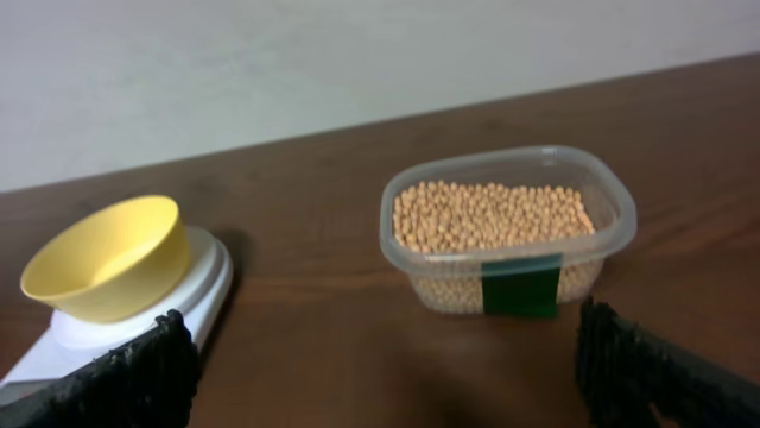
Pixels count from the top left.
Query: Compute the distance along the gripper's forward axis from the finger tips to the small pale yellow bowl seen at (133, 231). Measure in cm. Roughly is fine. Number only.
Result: 24
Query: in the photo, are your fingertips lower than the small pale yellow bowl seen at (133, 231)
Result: yes
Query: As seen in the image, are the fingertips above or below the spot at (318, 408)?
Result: above
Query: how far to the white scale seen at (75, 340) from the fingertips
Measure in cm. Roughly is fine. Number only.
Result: 32
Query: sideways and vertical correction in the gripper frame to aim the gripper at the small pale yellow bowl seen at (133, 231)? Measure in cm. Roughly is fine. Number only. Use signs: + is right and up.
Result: (-22, -9)
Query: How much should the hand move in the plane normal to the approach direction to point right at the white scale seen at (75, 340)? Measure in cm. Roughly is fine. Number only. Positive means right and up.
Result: (-24, -14)
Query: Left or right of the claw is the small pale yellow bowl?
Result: left
